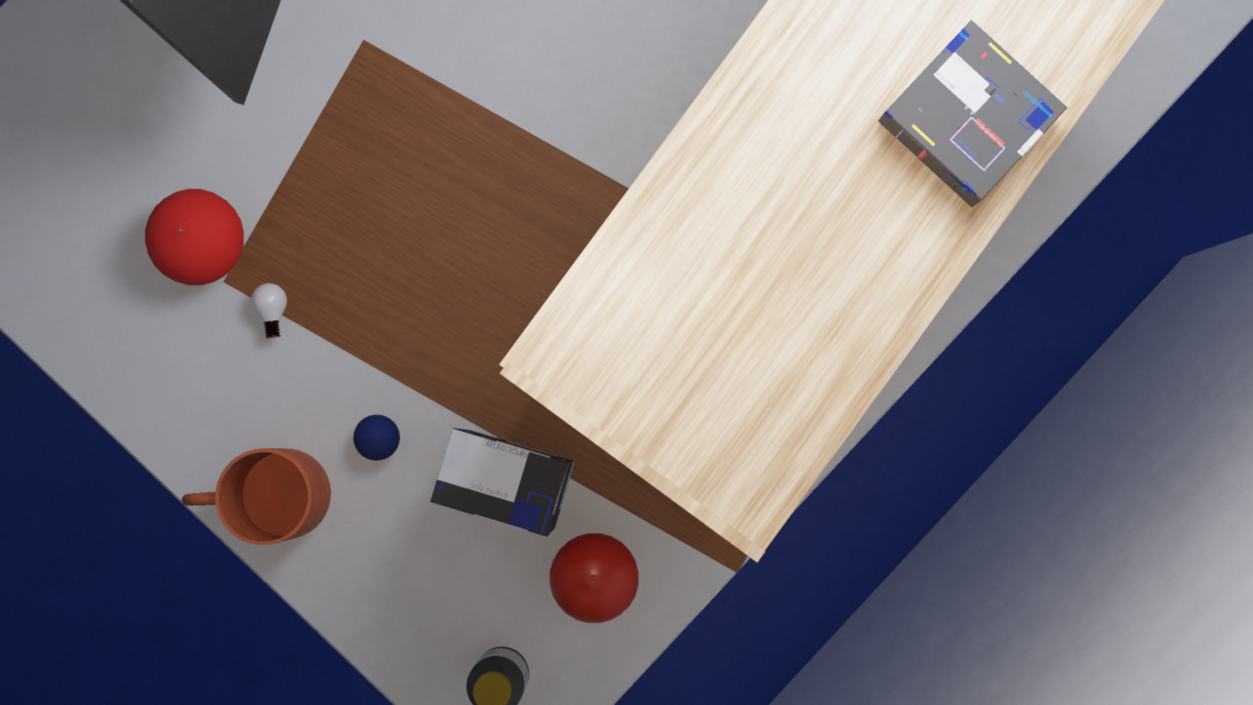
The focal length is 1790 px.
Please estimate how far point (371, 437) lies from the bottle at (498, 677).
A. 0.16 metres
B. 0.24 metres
B. 0.24 metres
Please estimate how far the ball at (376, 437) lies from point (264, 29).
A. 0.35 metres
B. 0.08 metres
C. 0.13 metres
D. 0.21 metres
A. 0.35 metres
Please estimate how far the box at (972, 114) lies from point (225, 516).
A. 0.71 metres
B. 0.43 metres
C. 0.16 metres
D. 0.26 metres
A. 0.71 metres
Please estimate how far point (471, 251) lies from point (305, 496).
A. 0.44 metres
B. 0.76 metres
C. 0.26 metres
C. 0.26 metres
